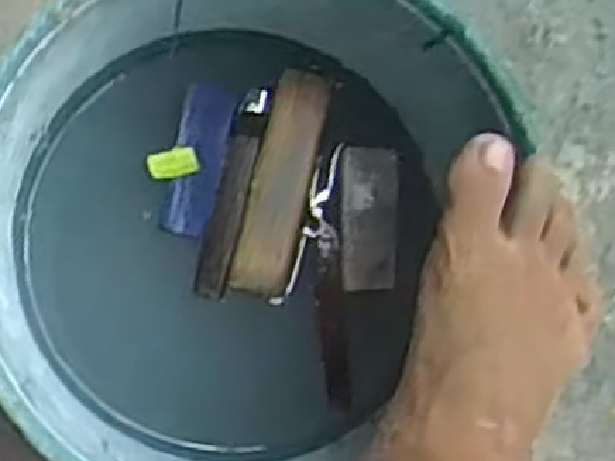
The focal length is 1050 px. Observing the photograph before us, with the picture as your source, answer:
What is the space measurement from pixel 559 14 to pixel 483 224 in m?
0.438

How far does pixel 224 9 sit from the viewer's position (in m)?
0.632

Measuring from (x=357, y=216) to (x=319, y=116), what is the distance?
0.073 m

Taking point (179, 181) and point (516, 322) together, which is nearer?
point (516, 322)

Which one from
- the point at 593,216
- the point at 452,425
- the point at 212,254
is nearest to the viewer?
the point at 452,425

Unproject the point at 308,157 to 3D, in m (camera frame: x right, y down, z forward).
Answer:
(0.000, -0.049, 0.707)

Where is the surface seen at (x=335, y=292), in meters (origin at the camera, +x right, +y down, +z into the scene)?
(0.019, 0.043, 0.722)

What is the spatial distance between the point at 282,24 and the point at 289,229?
13.7 centimetres

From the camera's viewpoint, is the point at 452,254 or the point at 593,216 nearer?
the point at 452,254

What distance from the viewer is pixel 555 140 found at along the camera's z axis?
88.7 centimetres

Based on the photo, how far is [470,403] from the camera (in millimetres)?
470

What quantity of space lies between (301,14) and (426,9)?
10.8cm

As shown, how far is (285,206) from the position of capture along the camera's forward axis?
2.306 ft

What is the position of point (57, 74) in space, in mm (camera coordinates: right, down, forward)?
(-141, -88, 585)

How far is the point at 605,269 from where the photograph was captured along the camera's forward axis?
34.27 inches

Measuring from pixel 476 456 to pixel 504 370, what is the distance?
47 millimetres

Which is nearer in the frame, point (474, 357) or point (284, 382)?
point (474, 357)

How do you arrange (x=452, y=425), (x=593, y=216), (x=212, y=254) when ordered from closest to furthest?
(x=452, y=425), (x=212, y=254), (x=593, y=216)

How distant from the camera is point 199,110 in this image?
0.699m

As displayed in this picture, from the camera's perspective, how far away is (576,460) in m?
0.875

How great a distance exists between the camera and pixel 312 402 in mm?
718

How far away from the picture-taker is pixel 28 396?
1.704ft

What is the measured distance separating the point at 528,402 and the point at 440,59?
0.722 ft
